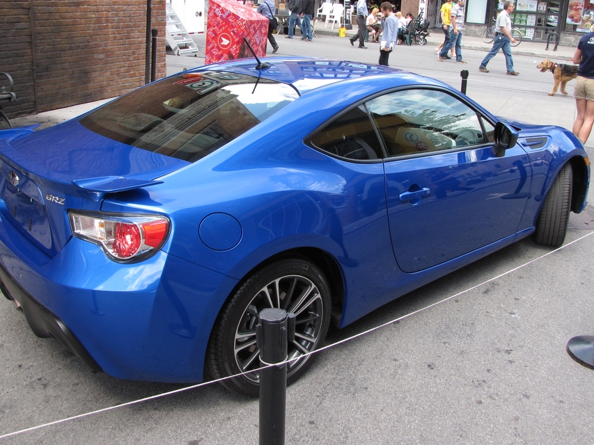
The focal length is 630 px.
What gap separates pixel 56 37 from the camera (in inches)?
331

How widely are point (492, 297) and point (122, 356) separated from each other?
2.74m

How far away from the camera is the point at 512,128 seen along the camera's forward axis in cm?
454

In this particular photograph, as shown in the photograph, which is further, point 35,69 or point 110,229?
point 35,69

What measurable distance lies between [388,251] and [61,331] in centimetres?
174

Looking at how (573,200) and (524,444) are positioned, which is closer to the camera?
(524,444)

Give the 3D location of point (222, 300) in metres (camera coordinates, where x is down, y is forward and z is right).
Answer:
(0.34, 2.73, -0.32)

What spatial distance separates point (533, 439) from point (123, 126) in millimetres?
2596

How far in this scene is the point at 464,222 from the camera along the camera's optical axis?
13.1 ft

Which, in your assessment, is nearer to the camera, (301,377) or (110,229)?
(110,229)

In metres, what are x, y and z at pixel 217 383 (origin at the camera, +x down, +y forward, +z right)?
(0.79, 3.11, -0.39)

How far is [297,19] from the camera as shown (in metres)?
25.0

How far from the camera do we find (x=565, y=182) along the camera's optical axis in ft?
16.4

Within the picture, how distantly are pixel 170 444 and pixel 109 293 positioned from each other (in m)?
0.77

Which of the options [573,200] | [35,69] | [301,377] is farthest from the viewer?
[35,69]

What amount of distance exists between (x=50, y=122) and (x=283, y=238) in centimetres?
609

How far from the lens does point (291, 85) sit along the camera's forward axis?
11.3 ft

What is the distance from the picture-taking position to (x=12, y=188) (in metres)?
3.15

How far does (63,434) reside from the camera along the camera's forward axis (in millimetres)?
2818

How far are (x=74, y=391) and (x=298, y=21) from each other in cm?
2566

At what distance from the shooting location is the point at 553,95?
13376 millimetres

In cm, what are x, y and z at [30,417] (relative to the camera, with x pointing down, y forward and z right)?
(91, 292, -124)

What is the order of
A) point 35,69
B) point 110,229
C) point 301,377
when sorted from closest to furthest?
point 110,229, point 301,377, point 35,69
